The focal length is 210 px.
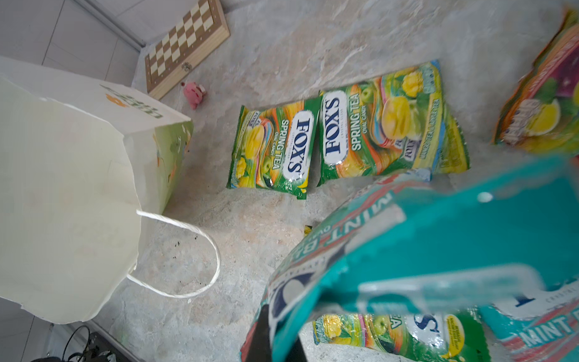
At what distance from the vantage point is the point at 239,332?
0.30 metres

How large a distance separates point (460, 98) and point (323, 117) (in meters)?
0.16

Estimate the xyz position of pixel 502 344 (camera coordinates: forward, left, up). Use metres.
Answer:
(0.185, -0.180, -0.129)

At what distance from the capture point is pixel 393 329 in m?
0.21

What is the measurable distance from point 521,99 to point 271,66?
336mm

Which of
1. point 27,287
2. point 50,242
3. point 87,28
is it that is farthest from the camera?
point 87,28

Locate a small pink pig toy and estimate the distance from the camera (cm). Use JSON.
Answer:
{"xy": [195, 92], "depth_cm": 43.7}

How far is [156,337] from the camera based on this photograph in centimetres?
36.6

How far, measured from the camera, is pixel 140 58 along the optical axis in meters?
0.64

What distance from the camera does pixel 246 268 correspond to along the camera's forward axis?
0.33 metres

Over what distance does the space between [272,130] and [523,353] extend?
0.33 meters

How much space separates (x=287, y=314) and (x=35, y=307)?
11.75 inches

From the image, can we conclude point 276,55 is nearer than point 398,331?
No

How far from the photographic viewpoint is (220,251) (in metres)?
0.35

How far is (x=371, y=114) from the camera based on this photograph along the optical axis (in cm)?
27.3

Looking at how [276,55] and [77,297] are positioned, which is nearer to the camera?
[77,297]

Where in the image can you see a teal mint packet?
(442, 226)

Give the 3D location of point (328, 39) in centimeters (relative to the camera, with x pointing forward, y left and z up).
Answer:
(36.7, -6.1, 21.5)

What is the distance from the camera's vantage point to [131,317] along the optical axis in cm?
40.2
